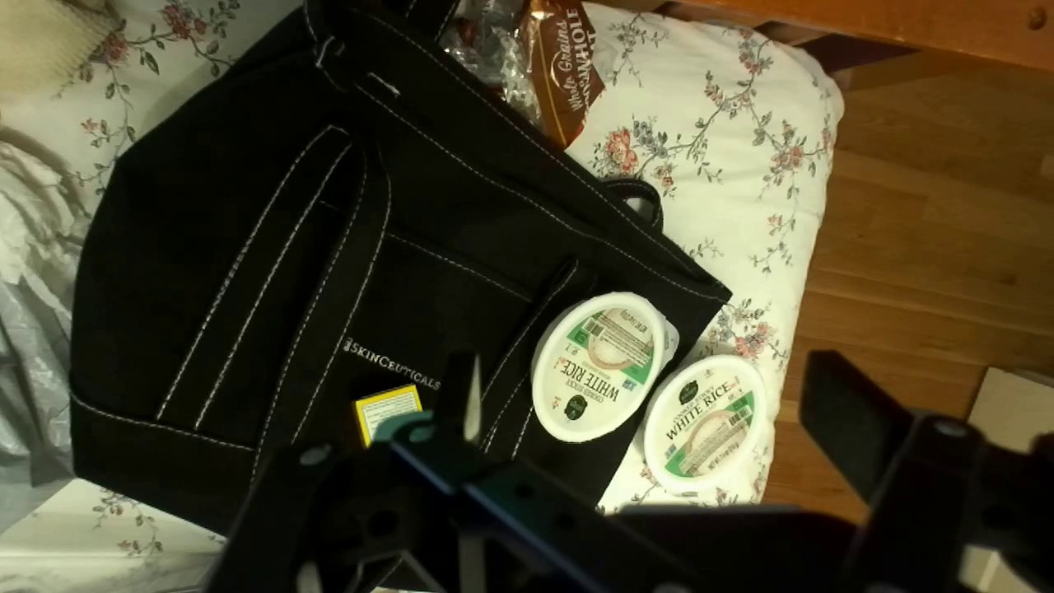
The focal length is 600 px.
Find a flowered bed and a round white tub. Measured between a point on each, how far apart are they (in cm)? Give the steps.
Flowered bed: pixel (725, 156), depth ~ 52.9 cm
Round white tub: pixel (598, 371), depth ~ 50.4 cm
Offset in the image plane ~ 21.7 cm
Depth offset = 52.9 - 50.4 = 2.5 cm
Distance = sqrt(offset in the image plane**2 + depth offset**2) = sqrt(21.7**2 + 2.5**2) = 21.8 cm
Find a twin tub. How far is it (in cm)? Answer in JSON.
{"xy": [704, 424], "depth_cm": 55.4}
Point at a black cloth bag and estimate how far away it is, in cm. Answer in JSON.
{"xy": [450, 304], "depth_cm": 48.1}
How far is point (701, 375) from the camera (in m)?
0.534
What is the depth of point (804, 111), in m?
0.549
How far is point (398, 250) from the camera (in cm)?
45.8
